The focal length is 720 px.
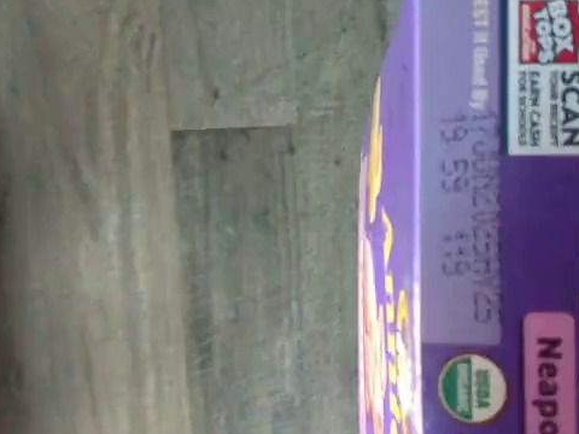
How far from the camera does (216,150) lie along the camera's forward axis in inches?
19.39

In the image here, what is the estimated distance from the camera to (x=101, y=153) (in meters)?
0.493

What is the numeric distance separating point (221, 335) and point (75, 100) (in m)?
0.184

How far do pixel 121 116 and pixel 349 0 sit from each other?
0.560 feet

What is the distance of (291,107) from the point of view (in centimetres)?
49.0

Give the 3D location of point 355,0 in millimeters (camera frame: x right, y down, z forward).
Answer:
(44, -145, 485)

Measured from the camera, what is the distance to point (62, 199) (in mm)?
495

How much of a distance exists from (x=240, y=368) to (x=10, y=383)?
0.154m

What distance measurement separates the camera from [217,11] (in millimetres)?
485

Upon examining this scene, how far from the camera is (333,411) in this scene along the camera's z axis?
1.671 ft

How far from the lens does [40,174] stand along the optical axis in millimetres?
494

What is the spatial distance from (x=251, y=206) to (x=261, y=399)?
0.439 feet

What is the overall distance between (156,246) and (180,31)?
0.473 feet

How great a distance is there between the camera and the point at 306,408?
50.9 cm

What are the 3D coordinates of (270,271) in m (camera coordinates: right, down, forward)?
(-0.013, 0.038, 0.500)

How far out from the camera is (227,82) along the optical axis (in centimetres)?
48.9

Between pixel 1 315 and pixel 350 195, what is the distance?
0.808 ft

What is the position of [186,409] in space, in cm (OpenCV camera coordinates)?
(-7.0, 13.2, 50.8)
